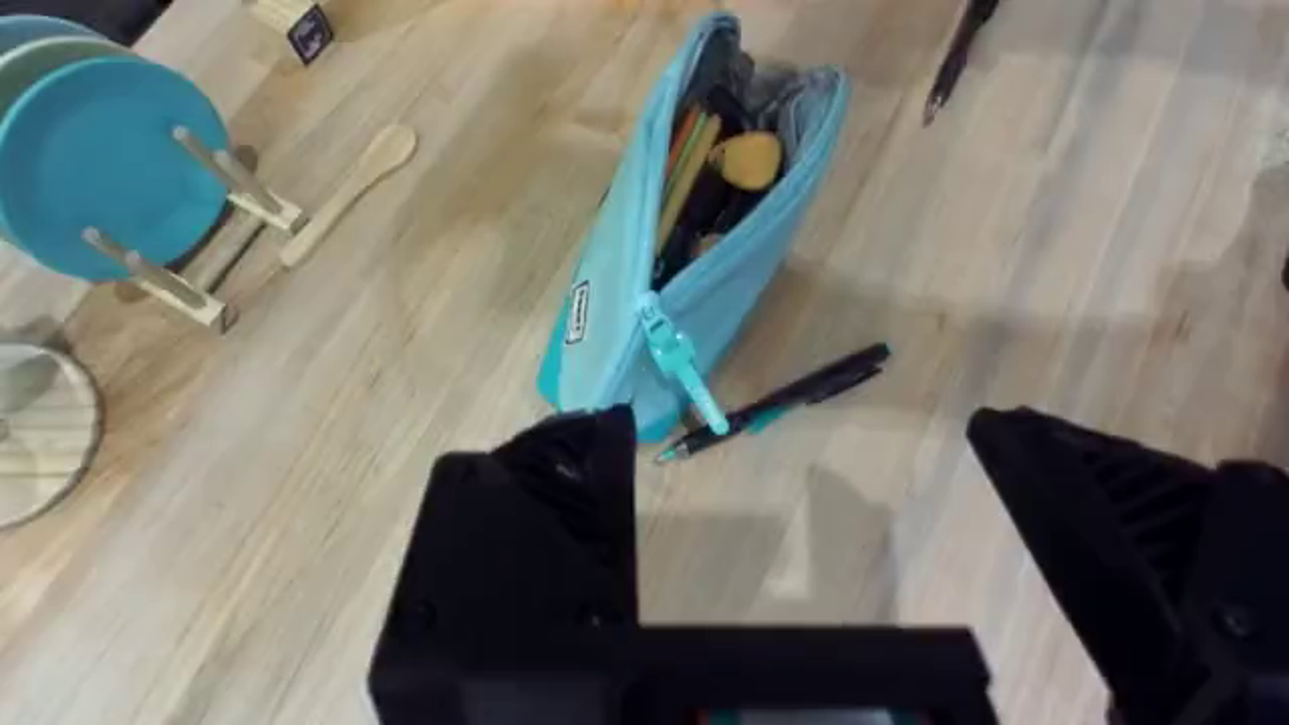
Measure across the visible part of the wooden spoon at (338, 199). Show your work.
True size ≈ 11.0 cm
Opposite edges: (279, 259), (409, 130)
Apparent size = √((409 − 279)² + (259 − 130)²) = 183 px
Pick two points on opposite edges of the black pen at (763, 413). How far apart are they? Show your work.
True size ≈ 14.0 cm
Opposite edges: (664, 462), (888, 352)
Apparent size = √((888 − 664)² + (462 − 352)²) = 250 px
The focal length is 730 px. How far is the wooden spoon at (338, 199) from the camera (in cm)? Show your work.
Distance from the camera = focal length × true size / apparent size = 730 × 11.0 / 183 = 43.9 cm
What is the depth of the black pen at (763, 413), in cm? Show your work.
Distance from the camera = focal length × true size / apparent size = 730 × 14.0 / 250 = 40.9 cm
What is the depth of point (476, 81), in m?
0.47
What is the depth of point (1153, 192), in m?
0.45
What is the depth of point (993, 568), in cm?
38.7
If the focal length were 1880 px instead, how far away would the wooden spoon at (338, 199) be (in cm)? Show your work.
Distance from the camera = focal length × true size / apparent size = 1880 × 11.0 / 183 = 113.0 cm
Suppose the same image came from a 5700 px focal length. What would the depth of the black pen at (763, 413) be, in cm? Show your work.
Distance from the camera = focal length × true size / apparent size = 5700 × 14.0 / 250 = 319.2 cm
